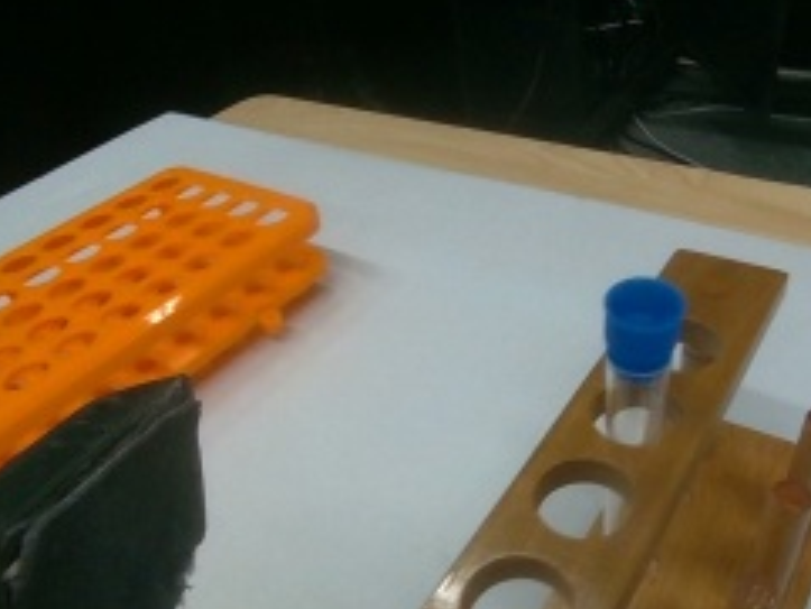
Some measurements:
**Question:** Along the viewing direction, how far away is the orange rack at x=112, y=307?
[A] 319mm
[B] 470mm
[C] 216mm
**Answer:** A

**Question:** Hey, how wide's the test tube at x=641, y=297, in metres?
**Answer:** 0.013m

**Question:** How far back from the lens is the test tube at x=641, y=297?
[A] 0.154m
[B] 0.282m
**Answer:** A

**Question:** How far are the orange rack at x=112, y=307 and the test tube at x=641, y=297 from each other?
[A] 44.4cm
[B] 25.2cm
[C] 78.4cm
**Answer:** B

